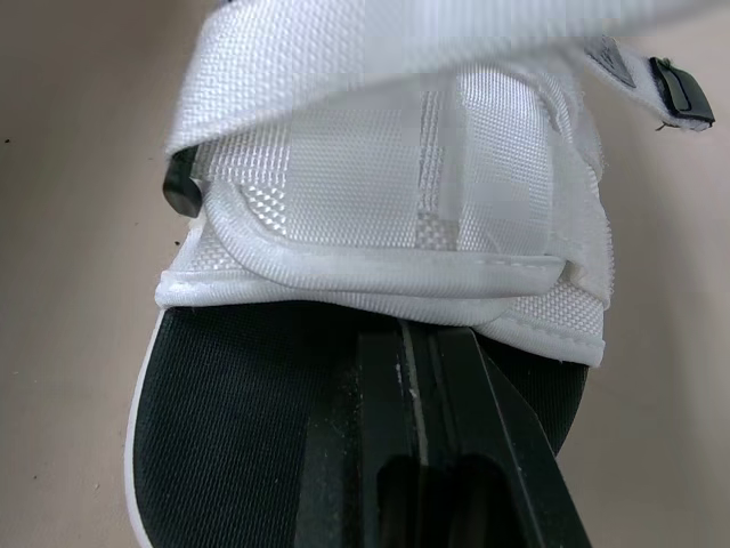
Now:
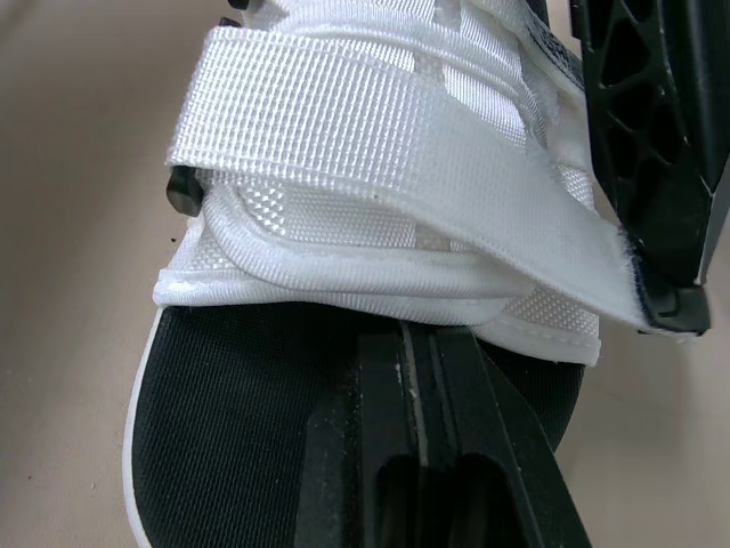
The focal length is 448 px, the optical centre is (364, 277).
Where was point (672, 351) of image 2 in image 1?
[674, 352]
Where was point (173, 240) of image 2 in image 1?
[177, 243]
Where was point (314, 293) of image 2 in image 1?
[311, 295]
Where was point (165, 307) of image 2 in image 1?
[167, 308]
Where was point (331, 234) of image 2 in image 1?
[327, 236]
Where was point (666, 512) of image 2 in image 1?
[669, 514]
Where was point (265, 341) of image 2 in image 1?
[265, 343]
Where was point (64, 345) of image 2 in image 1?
[69, 347]
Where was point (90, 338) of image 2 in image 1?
[95, 340]
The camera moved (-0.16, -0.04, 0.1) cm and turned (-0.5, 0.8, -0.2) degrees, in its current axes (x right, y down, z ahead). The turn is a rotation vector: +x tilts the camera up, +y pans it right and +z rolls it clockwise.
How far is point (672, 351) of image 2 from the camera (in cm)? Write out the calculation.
In image 1: (674, 352)
Lens distortion: small
Corrected for the turn = (674, 352) rotated by (0.5, -0.8, 0.2) degrees = (664, 348)
Parallax in x = 664 − 672 = -8 px, too small to triangulate
Estimated depth ≈ 13.7 cm
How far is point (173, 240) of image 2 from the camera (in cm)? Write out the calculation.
In image 1: (177, 243)
Lens distortion: small
Corrected for the turn = (177, 243) rotated by (0.5, -0.8, 0.2) degrees = (170, 238)
Parallax in x = 170 − 173 = -3 px, too small to triangulate
Estimated depth ≈ 12.0 cm
